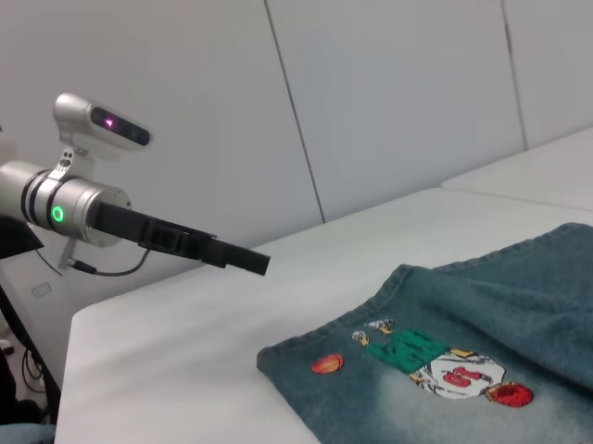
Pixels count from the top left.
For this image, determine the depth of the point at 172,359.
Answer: roughly 22.1 in
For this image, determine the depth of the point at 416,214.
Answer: roughly 31.8 in
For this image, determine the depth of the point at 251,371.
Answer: roughly 19.3 in
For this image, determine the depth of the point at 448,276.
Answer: roughly 19.7 in
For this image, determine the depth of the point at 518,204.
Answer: roughly 28.7 in
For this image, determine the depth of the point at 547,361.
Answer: roughly 13.7 in
